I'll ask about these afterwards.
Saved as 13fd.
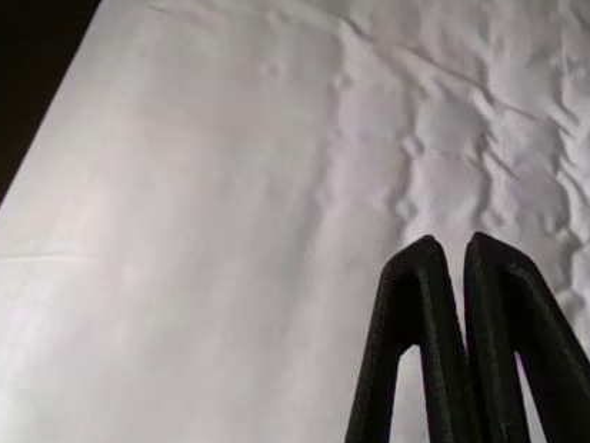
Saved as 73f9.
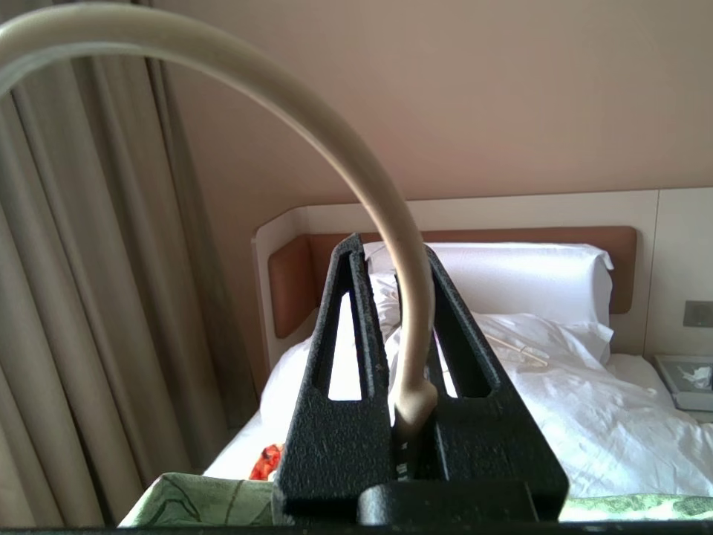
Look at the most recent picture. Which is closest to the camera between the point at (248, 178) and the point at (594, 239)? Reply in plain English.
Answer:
The point at (594, 239) is nearer the lens.
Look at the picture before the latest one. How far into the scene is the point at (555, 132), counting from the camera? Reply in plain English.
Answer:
It's about 762 millimeters away.
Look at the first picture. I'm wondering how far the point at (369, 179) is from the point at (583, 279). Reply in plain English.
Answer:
I get 178 millimeters.
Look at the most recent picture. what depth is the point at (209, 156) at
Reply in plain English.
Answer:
Maybe 1928 millimeters.
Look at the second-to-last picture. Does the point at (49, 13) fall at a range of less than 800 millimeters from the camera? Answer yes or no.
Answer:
No
